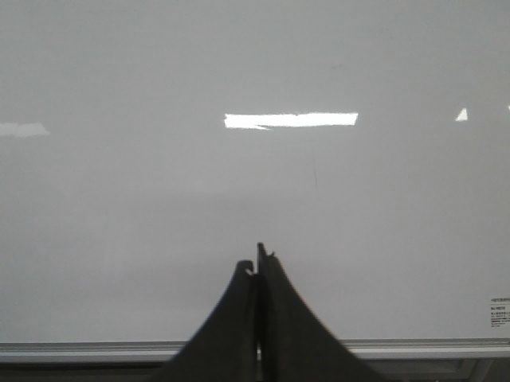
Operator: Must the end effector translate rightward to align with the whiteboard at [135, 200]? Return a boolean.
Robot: false
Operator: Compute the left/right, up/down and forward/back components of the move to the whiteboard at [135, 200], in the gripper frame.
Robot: left 109 mm / down 69 mm / forward 226 mm
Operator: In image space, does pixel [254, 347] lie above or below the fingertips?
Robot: below
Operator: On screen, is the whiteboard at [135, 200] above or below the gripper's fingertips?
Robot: above
